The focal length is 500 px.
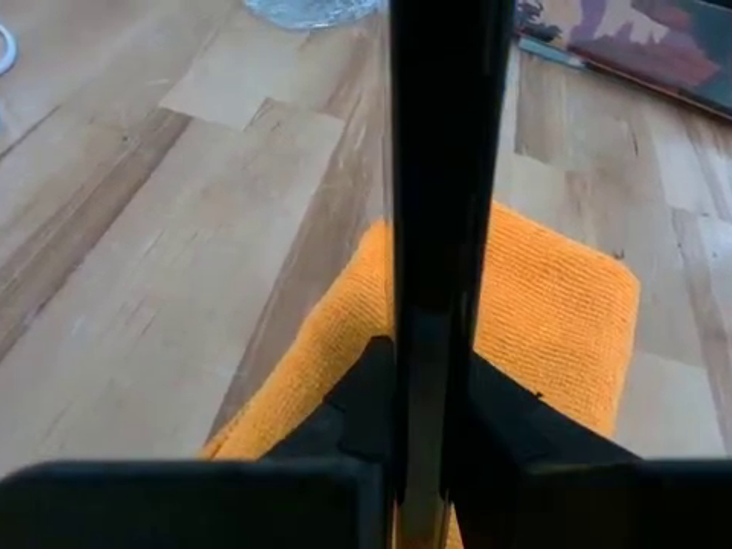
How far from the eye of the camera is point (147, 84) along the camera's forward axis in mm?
258

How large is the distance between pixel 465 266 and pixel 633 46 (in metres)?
0.378

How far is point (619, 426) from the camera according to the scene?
18.7 cm

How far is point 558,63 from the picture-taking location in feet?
1.133

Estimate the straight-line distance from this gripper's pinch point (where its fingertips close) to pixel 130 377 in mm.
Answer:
106

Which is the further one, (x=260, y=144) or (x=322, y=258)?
(x=260, y=144)

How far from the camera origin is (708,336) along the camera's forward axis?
22.3cm

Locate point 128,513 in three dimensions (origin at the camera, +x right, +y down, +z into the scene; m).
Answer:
(-0.017, 0.017, 0.035)

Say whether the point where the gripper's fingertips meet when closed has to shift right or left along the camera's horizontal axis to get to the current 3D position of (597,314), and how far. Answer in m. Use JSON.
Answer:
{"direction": "right", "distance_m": 0.074}

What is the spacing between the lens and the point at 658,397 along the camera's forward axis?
0.653 feet

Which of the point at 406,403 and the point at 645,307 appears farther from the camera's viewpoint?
the point at 645,307

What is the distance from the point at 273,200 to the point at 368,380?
6.19 inches

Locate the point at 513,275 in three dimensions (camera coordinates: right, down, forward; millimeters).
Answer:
(56, 0, 186)

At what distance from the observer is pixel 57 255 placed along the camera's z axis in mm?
187

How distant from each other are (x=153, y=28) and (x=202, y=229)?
0.160 metres

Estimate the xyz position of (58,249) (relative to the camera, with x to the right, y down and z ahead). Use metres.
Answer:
(-0.117, -0.010, 0.189)

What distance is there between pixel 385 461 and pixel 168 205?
0.597 feet

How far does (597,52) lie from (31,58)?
343 mm

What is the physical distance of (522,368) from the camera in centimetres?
16.7

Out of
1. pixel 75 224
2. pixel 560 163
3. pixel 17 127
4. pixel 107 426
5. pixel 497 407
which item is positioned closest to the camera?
pixel 497 407

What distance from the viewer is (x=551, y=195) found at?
0.858 ft

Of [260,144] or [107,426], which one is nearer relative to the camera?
[107,426]

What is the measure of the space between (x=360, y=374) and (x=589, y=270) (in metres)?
0.138

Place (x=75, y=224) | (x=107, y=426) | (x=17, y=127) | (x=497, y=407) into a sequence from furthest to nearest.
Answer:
1. (x=17, y=127)
2. (x=75, y=224)
3. (x=107, y=426)
4. (x=497, y=407)

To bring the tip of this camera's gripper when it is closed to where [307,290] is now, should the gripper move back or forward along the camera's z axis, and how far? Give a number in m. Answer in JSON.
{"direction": "forward", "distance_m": 0.089}

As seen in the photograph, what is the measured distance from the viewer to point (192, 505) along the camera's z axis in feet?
0.115

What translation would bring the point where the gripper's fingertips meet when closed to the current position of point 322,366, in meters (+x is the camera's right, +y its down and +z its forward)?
(-0.025, 0.008, 0.043)
